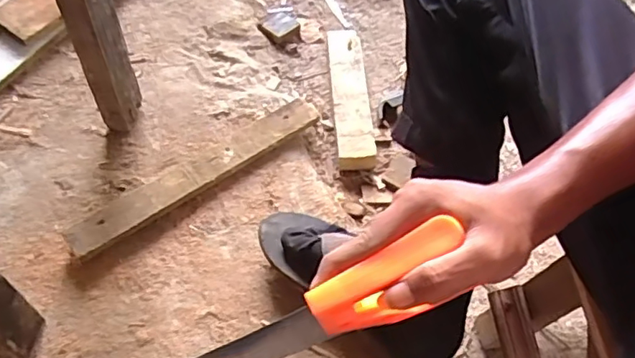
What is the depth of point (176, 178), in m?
0.754
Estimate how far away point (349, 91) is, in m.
0.869
